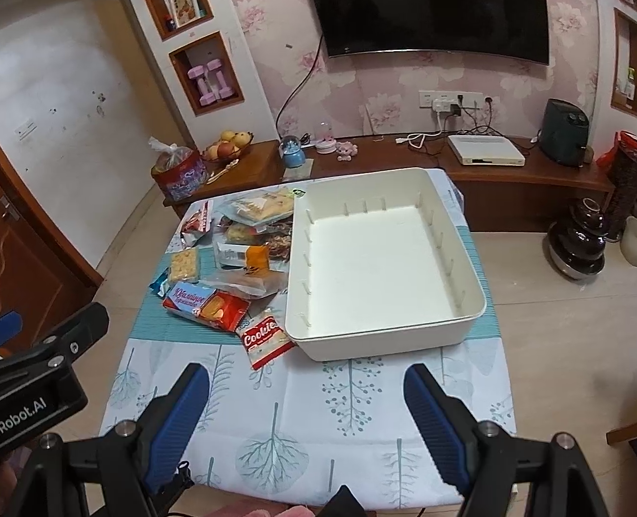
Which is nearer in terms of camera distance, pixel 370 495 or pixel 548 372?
pixel 370 495

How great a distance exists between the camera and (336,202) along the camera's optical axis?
1.913ft

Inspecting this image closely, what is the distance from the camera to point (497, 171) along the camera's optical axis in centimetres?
108.6

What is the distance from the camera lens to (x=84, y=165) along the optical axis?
1665 mm

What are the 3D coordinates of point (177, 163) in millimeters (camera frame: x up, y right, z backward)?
(441, -623, -1187)

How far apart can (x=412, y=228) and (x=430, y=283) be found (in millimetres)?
127

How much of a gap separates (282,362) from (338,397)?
0.099 m

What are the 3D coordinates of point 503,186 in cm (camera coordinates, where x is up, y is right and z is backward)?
(33.4, 80.9, -110.3)

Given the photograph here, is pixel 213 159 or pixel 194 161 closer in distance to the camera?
pixel 194 161

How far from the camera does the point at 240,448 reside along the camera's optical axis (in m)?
0.329

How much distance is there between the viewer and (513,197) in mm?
1136

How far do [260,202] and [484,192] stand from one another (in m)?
1.027

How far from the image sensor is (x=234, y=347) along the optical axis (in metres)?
0.446

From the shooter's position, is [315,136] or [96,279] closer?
[315,136]

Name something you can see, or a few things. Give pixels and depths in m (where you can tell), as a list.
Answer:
- leaf-print cloth [305,443]: 0.321 m
- empty white bin [383,341]: 0.337 m
- long red-and-blue biscuit pack [206,307]: 0.470 m
- clear cracker pack [184,264]
- red Cookie sachet [267,338]: 0.431 m

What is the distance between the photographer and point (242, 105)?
1.319m

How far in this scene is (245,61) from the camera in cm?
114.9

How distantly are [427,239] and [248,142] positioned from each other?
1096 millimetres
